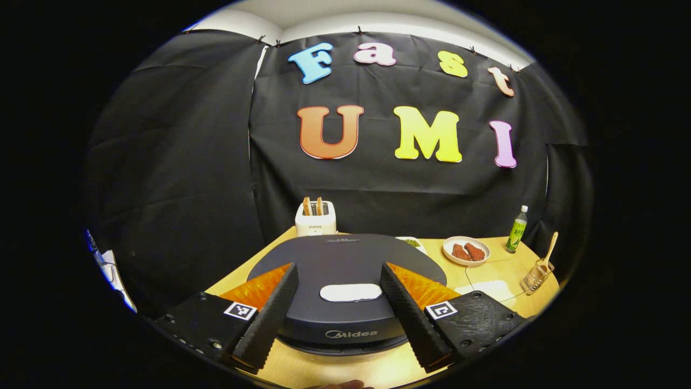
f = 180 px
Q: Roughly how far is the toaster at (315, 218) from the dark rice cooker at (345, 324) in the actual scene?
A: Best guess: 0.376 meters.
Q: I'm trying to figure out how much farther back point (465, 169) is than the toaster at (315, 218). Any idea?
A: Point (465, 169) is 0.188 meters farther back.
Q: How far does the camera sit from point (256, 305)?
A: 0.075 meters.
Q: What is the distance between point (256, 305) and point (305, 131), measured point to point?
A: The distance is about 0.766 meters.
